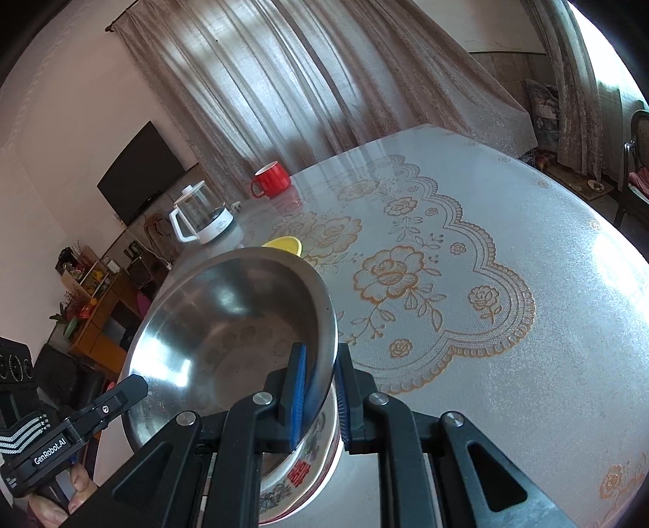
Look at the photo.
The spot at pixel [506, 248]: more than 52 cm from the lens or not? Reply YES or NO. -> NO
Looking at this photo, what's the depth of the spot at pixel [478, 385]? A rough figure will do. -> 16 cm
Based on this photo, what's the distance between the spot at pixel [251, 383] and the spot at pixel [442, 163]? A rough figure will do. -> 50 cm
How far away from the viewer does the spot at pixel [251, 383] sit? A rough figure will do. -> 16 cm
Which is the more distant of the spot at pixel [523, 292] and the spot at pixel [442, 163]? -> the spot at pixel [442, 163]
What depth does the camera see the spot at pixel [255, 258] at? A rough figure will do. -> 17 cm
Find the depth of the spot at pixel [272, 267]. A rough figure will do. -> 16 cm
